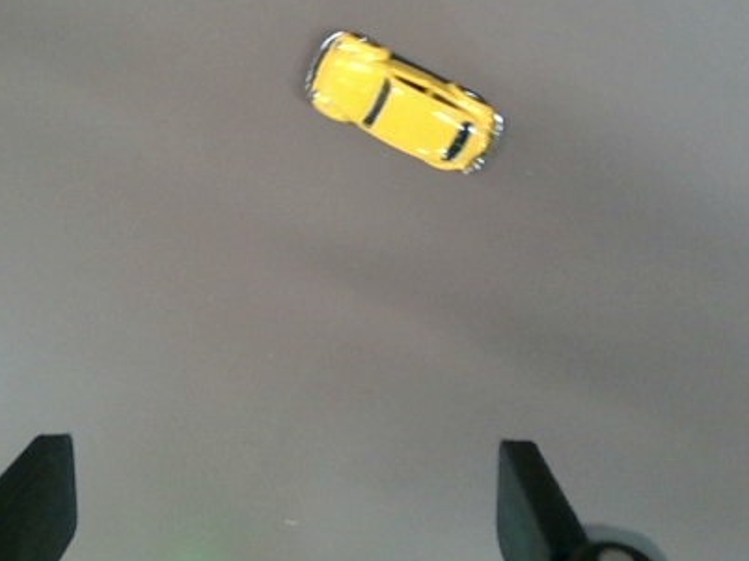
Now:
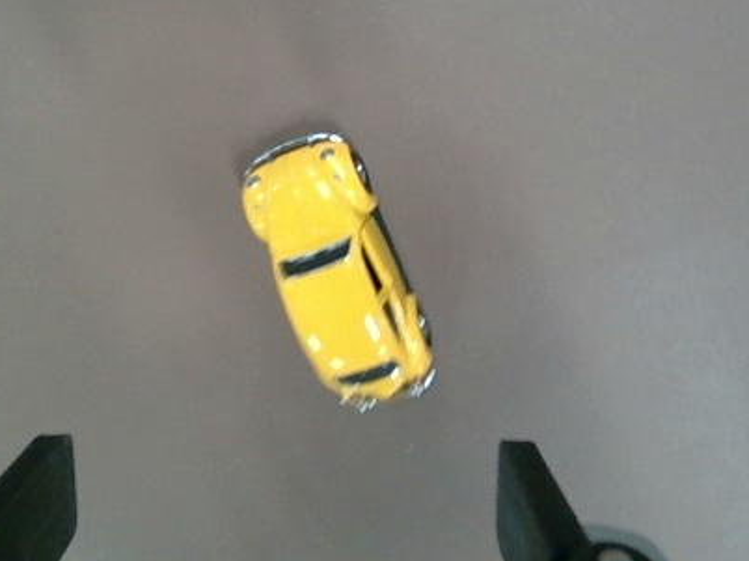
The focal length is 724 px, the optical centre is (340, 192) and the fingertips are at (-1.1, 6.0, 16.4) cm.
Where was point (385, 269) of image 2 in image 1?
[420, 79]
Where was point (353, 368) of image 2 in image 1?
[445, 144]
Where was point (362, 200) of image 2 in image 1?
[379, 54]
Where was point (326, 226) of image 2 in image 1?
[370, 82]
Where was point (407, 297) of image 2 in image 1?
[447, 85]
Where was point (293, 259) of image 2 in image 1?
[366, 115]
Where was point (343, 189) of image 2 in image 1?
[363, 56]
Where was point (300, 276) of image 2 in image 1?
[377, 119]
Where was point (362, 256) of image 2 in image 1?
[401, 81]
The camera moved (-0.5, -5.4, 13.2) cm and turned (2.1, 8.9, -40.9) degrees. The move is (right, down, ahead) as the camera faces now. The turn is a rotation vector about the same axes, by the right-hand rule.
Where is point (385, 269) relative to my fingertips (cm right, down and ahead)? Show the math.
Match in image 1: (420, 79)
Lens distortion: small
Without the rotation = (420, 79) rotated by (-2.1, -8.9, 40.9) degrees = (361, 146)
Parallax in y = 146 - 269 = -123 px
Pixels from centre = 146 - 192 = -46 px
Depth = (focal length * move down - pixels from centre * move ahead) / parallax = (724 * (-5.4) - (-46) * 13.2) / (-123) = (-3909.6 - (-607.2)) / (-123) = -3302.4 / (-123) = 26.8 cm
Right of the camera = (x - centre x) * depth / focal length = (385 - 340) * 26.8 / 724 = 1.7 cm
Down from the camera = (y - centre y) * depth / focal length = (269 - 192) * 26.8 / 724 = 2.9 cm
Offset = (right, down, depth) - fingertips = (1.7, 2.9, 26.8) - (-1.1, 6.0, 16.4) = (2.8, -3.1, 10.4) cm
Is that point where the fingertips would close? no
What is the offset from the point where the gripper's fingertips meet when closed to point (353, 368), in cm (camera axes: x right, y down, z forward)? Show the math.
Match in image 1: (445, 144)
Lens distortion: small
Without the rotation = (445, 144) rotated by (-2.1, -8.9, 40.9) degrees = (338, 210)
Parallax in y = 210 - 368 = -158 px
Pixels from centre = 210 - 192 = 18 px
Depth = (focal length * move down - pixels from centre * move ahead) / parallax = (724 * (-5.4) - 18 * 13.2) / (-158) = (-3909.6 - 237.6) / (-158) = -4147.2 / (-158) = 26.2 cm
Right of the camera = (x - centre x) * depth / focal length = (353 - 340) * 26.2 / 724 = 0.5 cm
Down from the camera = (y - centre y) * depth / focal length = (368 - 192) * 26.2 / 724 = 6.4 cm
Offset = (right, down, depth) - fingertips = (0.5, 6.4, 26.2) - (-1.1, 6.0, 16.4) = (1.6, 0.4, 9.8) cm
Is that point where the fingertips would close? no
